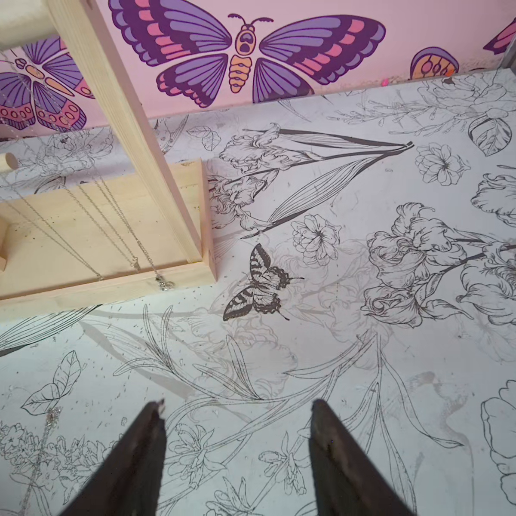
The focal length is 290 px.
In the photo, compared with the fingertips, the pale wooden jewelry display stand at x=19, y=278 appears higher.
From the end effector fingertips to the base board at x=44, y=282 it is 36cm.
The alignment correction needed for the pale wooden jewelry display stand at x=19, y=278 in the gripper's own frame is 28cm left and 11cm down.
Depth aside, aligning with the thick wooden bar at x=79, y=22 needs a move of 7cm left and 12cm up.
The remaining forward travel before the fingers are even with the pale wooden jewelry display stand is 26cm.
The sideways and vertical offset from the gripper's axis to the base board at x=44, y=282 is 24cm left and 11cm down.
